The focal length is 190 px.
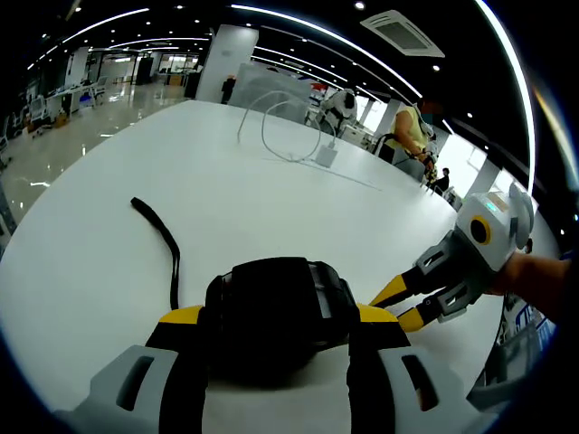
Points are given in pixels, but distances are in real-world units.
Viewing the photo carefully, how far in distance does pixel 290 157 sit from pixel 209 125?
0.905 feet

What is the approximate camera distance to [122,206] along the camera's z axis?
17.9cm

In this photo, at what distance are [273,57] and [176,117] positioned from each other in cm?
658.3

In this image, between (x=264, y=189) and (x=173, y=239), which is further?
(x=264, y=189)

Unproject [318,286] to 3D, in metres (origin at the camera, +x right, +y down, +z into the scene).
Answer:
(0.016, 0.031, 0.085)

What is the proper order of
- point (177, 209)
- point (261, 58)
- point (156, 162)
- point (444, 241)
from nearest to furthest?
point (444, 241) < point (177, 209) < point (156, 162) < point (261, 58)

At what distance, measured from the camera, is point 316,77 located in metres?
5.128

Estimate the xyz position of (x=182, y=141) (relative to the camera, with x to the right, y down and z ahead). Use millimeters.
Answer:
(-231, -177, 362)

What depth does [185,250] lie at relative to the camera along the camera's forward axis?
17.5 centimetres

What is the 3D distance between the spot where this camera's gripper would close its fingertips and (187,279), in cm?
10.0

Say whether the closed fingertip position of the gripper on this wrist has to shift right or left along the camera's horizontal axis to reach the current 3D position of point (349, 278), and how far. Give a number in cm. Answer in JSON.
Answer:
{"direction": "right", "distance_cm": 7.7}

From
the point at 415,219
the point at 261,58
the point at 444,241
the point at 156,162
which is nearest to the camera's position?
the point at 444,241

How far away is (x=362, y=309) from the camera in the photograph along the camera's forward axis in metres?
0.092

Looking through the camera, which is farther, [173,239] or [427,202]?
[427,202]

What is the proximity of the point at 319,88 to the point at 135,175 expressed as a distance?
675.2 centimetres

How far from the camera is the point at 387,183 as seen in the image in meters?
0.681

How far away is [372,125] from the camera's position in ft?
17.832

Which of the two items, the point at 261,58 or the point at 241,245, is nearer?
the point at 241,245

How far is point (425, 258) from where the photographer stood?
0.166 metres

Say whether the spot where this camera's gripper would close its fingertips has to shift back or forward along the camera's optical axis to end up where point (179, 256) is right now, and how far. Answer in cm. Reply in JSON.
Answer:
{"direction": "forward", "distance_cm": 4.0}

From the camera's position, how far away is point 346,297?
0.089 m

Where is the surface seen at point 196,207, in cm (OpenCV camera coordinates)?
(-11.3, -1.6, 22.7)

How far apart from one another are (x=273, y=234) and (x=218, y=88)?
202.94 inches

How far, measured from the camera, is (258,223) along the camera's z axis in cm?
24.3

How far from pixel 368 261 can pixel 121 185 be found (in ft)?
1.260

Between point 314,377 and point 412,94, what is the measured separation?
663.8 centimetres

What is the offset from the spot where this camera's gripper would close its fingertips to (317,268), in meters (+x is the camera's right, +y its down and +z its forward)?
(0.013, -0.035, -0.023)
